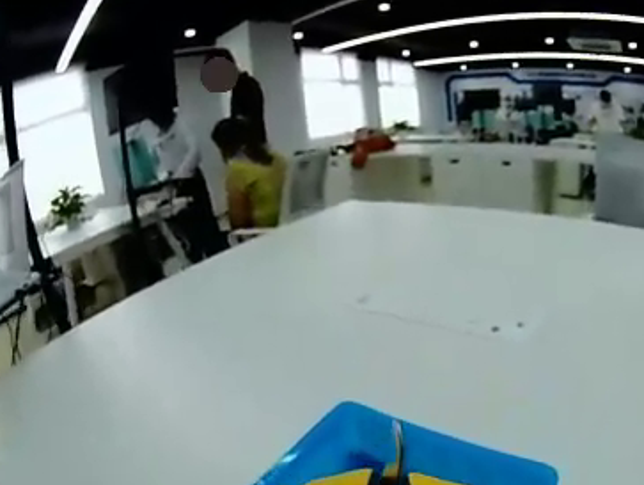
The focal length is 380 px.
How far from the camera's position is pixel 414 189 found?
3.489 metres

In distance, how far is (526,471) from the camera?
17.0 centimetres

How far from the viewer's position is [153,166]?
5.231 feet

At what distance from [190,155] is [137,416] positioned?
223.2 centimetres

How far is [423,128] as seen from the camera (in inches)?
208.43

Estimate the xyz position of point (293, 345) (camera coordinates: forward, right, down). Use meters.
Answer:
(0.451, -0.037, 0.126)

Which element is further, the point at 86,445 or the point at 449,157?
the point at 449,157

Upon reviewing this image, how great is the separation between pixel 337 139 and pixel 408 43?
1892 millimetres

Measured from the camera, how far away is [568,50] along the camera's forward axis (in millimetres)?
4005

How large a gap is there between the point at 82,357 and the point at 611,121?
558.4cm

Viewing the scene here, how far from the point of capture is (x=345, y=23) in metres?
4.429

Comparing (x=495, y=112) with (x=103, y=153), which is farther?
(x=495, y=112)

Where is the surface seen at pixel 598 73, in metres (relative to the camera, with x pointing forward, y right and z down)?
(3.874, 3.749, -2.608)

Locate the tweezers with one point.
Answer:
(396, 445)

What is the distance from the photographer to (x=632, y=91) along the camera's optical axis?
3621 mm

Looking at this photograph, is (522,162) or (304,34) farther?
(304,34)

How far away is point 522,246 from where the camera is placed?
2.117 feet

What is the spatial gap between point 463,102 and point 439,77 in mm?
596
